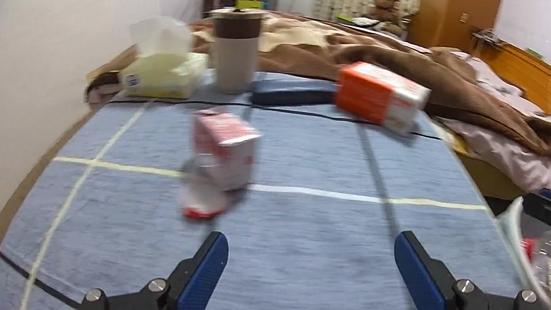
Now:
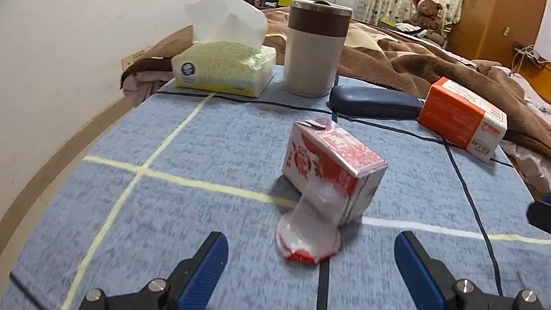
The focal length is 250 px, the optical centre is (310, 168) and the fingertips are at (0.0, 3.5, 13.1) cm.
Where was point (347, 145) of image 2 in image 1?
[225, 125]
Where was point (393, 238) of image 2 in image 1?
[276, 201]
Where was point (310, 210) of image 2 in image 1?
[206, 180]
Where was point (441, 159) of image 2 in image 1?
[349, 135]
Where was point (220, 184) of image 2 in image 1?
[146, 167]
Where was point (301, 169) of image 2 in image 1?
[198, 148]
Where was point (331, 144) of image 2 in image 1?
[210, 124]
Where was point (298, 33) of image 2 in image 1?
[220, 40]
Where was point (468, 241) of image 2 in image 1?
[360, 204]
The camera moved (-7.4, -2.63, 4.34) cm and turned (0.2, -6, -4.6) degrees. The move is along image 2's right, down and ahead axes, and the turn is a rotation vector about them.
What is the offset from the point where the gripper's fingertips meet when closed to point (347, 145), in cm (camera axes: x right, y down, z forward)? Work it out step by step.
Match in image 1: (225, 125)
Lens distortion: small
Without the rotation = (225, 125) rotated by (-0.2, 6, 4.6) degrees = (257, 122)
Disparity in x = 257 - 347 = -90 px
Pixels from centre = 257 - 310 = -53 px
Depth = (focal length * move right - pixels from centre * move ahead) / disparity = (250 * (-7.4) - (-53) * 4.34) / (-90) = (-1850 - (-230.02)) / (-90) = -1619.98 / (-90) = 18.0 cm
Right of the camera = (x - centre x) * depth / focal length = (347 - 310) * 18.0 / 250 = 2.7 cm
Down from the camera = (y - centre y) * depth / focal length = (145 - 168) * 18.0 / 250 = -1.7 cm
From the fingertips = (right, down, depth) - fingertips = (2.7, -1.7, 18.0) - (0.0, 3.5, 13.1) = (2.7, -5.2, 4.9) cm
Between the fingers? no
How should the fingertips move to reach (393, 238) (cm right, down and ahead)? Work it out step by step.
Match in image 1: (276, 201)
Lens distortion: too large to triangulate
Depth: about 18.2 cm
Right of the camera: about 6.5 cm
Down from the camera: about 5.5 cm
From the fingertips = (right, down, depth) - fingertips = (6.5, 5.5, 18.2) - (0.0, 3.5, 13.1) = (6.5, 2.0, 5.1) cm
Between the fingers? no
